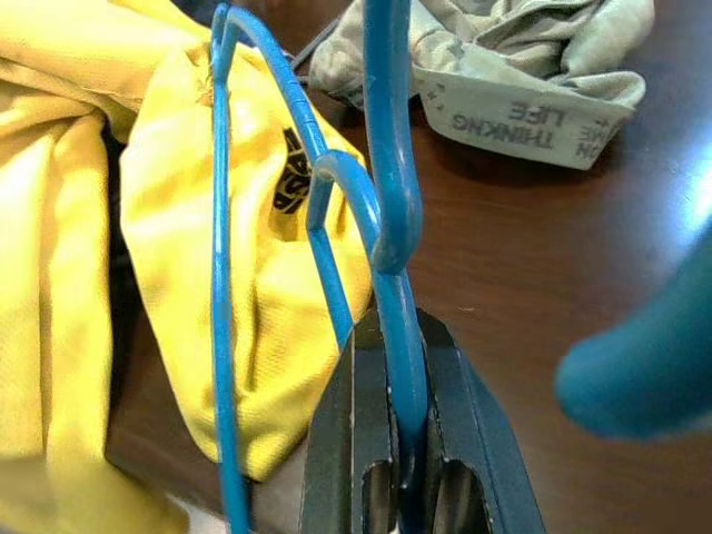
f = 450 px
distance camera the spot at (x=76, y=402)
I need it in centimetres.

About 18.6 centimetres

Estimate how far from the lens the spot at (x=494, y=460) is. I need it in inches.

About 2.5 inches

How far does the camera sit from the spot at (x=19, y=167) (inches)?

About 7.8 inches

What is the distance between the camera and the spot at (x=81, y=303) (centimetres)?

About 19.5 centimetres

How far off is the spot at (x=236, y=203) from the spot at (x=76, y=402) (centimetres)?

About 10.7 centimetres

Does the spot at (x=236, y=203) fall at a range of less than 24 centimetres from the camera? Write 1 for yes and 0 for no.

1

